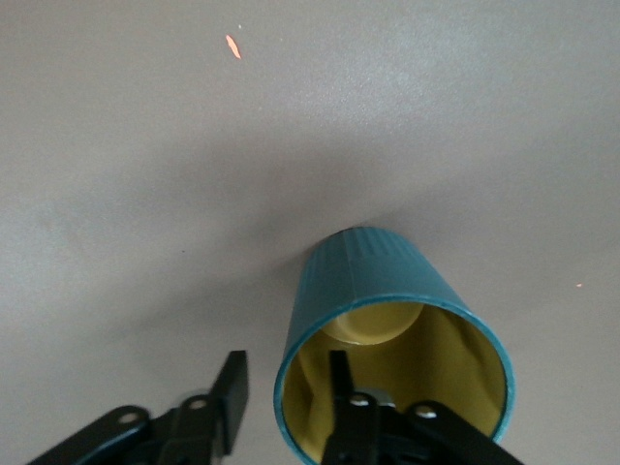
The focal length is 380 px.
Question: I'd like to know which is nearer the camera: the cup at pixel [369, 276] or point [206, 72]. Use a full sentence.
Answer: Comparing the cup at pixel [369, 276] and point [206, 72], the smaller distance from the camera belongs to the cup at pixel [369, 276].

Question: I'd like to know which is nearer the camera: point [443, 219] or point [411, 253]. Use a full sentence.
Answer: Comparing point [443, 219] and point [411, 253], the smaller distance from the camera belongs to point [411, 253].

Question: I'd like to know which is nearer the camera: point [377, 416] or point [482, 305]. Use a full sentence.
Answer: Comparing point [377, 416] and point [482, 305], the smaller distance from the camera belongs to point [377, 416].

Question: I'd like to know which is nearer the camera: point [348, 46] or point [555, 309]. Use a full sentence.
Answer: Comparing point [348, 46] and point [555, 309], the smaller distance from the camera belongs to point [348, 46].

Question: what's the real distance the cup at pixel [369, 276] to point [443, 219]
Use a full sentence.
Answer: The real-world distance between the cup at pixel [369, 276] and point [443, 219] is approximately 92 mm.

Question: Tell me how far it is between point [411, 253] and point [377, 416]. Use a full sentence.
Answer: Measured in 3D, the distance from point [411, 253] to point [377, 416] is 80 mm.

Question: If I drew a straight line from point [555, 309] to point [206, 72], how long would it be? Use a full sentence.
Answer: The distance of point [555, 309] from point [206, 72] is about 237 mm.

